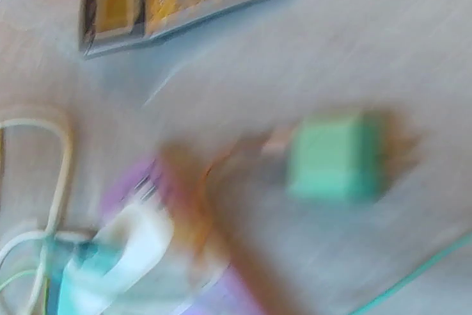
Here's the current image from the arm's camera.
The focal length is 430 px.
Prompt: If this photo were flipped vertically, top to bottom, would the purple power strip be on the right or left side of the green plug?
A: left
B: right
Response: A

Prompt: If the green plug were moved to the other side of the purple power strip, which way would it travel in the picture, left or right?
A: right
B: left
Response: B

